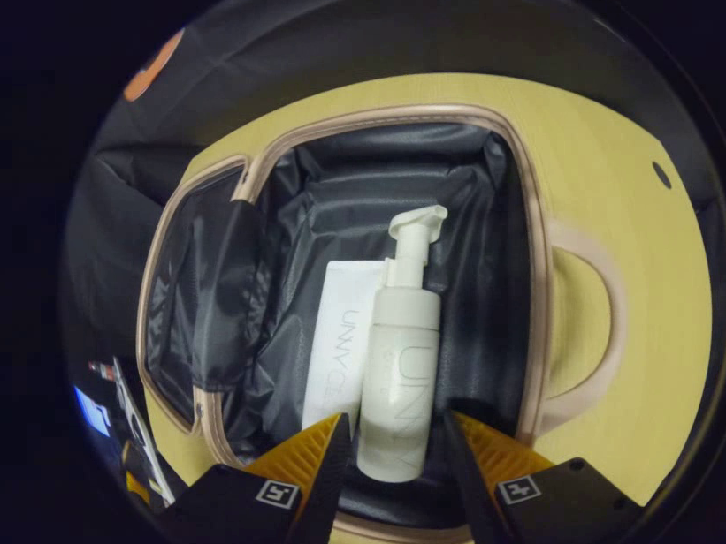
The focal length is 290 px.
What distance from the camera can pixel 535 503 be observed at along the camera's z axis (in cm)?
4.5

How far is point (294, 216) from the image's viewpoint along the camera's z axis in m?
0.257

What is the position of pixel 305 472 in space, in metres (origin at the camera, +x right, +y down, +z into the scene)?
(-0.022, 0.077, 0.076)

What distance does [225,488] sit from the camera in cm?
5.6

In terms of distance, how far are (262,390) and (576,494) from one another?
24.4 centimetres

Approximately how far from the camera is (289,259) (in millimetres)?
249

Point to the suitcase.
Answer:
(531, 262)

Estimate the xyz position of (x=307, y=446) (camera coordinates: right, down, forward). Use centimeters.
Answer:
(-2.5, 7.8, 9.6)

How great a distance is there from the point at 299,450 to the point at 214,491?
4.4cm

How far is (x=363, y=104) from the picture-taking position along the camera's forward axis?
0.271 m

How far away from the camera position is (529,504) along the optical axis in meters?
0.045

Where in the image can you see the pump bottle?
(399,359)

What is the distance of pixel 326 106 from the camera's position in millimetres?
292

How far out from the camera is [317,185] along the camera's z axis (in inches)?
10.27
